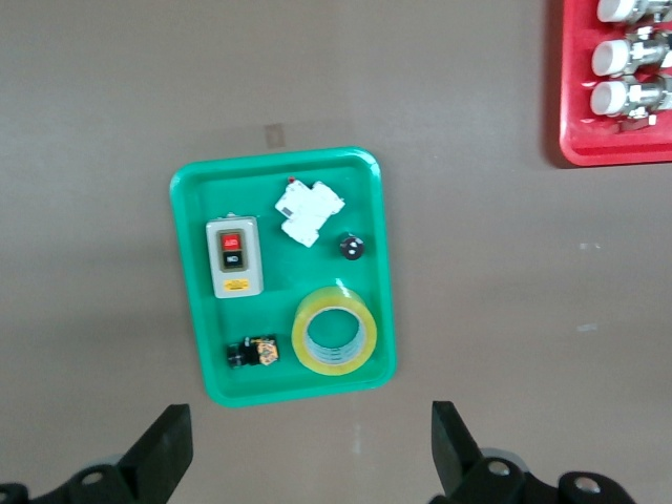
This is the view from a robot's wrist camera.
The green tray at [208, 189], left or right of the fingertips, and how much in cm? Return JSON. Count left as positive.

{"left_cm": 16.1}

The tape, left or right of the fingertips, and how much in cm? Return JSON. Positive means left.

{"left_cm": -1.0}

How much more must the gripper move forward for its fingers to be level with the green tray in cm? Return JSON.

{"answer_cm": 37.5}

How much more must the gripper move forward for its fingers to be level with the tape in cm? Return JSON.

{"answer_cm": 37.4}

